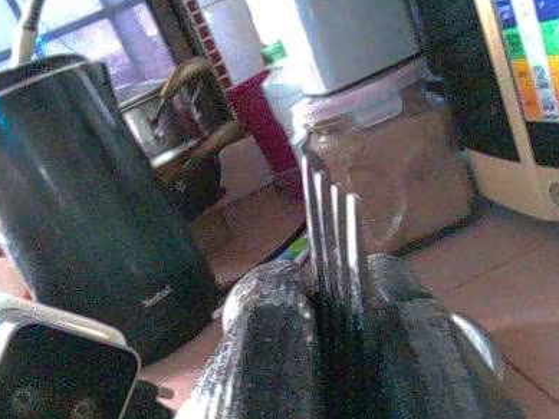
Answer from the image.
The camera sees the spot at pixel x=510, y=415 at a depth of 6.0 cm.
Comparing the spot at pixel x=322, y=294 and the spot at pixel x=474, y=259, the smaller distance from the camera belongs to the spot at pixel x=322, y=294.
In camera coordinates, the spot at pixel x=477, y=3 has a depth of 36.6 cm.
From where the picture was taken, the spot at pixel x=490, y=148 is about 43.1 cm away.
The range from the camera to the spot at pixel x=407, y=73 is 46.2 cm.
The estimated depth of the spot at pixel x=167, y=49 from the camera is 100.4 cm.
